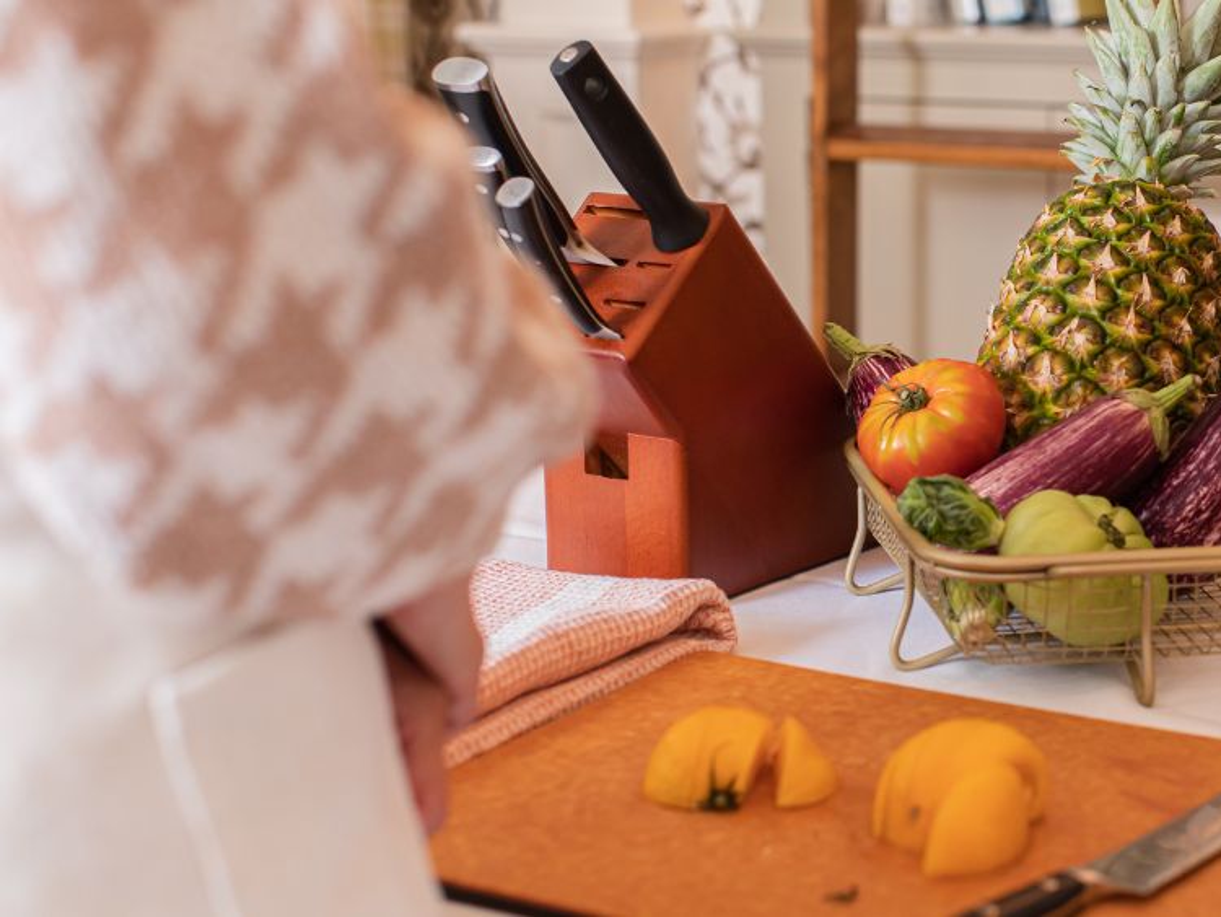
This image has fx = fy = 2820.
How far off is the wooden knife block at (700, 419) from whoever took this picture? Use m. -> 1.35 m.
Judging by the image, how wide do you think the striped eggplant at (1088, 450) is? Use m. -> 0.04 m.
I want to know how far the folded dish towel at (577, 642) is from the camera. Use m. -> 1.20 m.
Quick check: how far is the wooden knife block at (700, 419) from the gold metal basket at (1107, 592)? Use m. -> 0.24 m.
